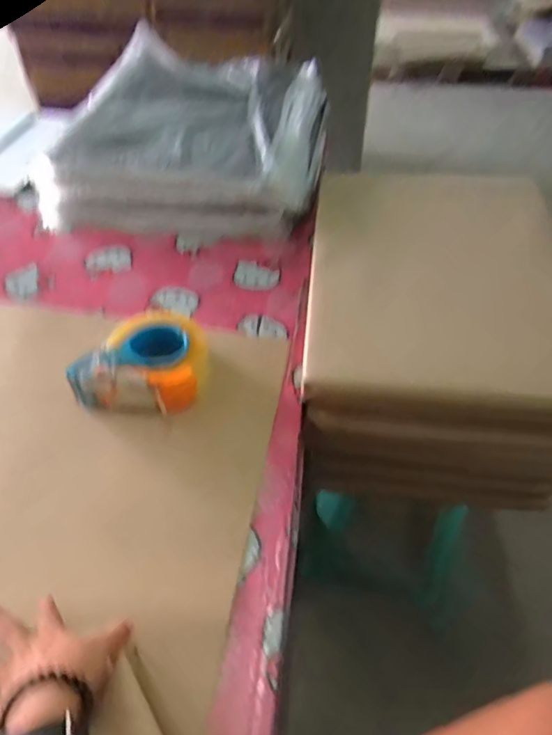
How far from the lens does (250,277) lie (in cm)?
79.2

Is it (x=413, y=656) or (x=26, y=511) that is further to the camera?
(x=413, y=656)

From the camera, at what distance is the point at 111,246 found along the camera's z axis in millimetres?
856

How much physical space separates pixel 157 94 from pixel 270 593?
0.962 meters

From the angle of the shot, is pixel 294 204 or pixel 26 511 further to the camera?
pixel 294 204

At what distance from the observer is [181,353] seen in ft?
2.089

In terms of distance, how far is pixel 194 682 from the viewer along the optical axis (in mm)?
429

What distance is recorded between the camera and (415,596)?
1247 millimetres

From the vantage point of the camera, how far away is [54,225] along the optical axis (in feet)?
2.923

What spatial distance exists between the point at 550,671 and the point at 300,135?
4.421 feet

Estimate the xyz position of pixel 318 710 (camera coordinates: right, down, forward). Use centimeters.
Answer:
(9.8, 78.7, 111.7)

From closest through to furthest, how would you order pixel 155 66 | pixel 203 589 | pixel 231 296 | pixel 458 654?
pixel 203 589 → pixel 231 296 → pixel 155 66 → pixel 458 654

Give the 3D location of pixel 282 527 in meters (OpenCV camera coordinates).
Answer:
(0.007, 0.173, 0.528)

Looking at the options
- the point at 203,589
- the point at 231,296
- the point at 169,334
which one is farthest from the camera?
the point at 231,296

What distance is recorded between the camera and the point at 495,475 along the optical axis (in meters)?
0.717

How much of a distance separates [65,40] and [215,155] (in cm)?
127.4

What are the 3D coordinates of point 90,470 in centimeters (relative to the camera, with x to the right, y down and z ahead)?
(-21.9, 12.2, 57.7)

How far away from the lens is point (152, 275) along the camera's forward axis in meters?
0.802

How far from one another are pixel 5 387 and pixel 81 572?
0.284 metres

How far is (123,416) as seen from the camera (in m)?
0.611

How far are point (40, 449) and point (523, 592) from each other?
125.3 cm

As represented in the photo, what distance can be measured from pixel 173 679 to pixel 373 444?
1.257 feet

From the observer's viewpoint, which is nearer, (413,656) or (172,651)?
(172,651)
